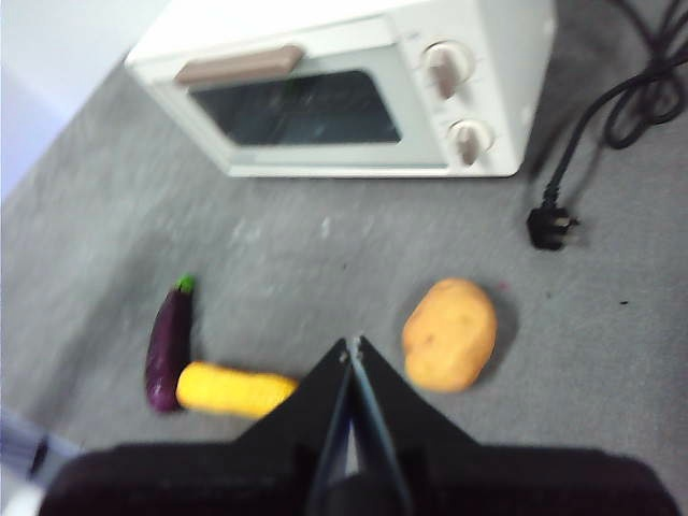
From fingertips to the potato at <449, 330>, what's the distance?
My estimate: 23.1 centimeters.
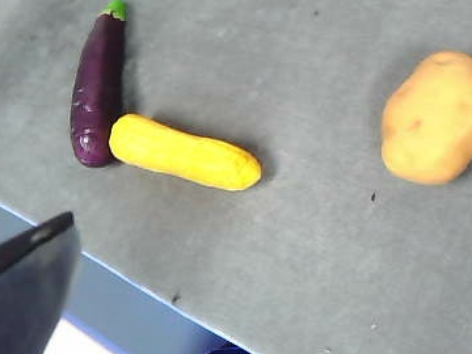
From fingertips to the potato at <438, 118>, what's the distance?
My estimate: 24.8 centimeters.
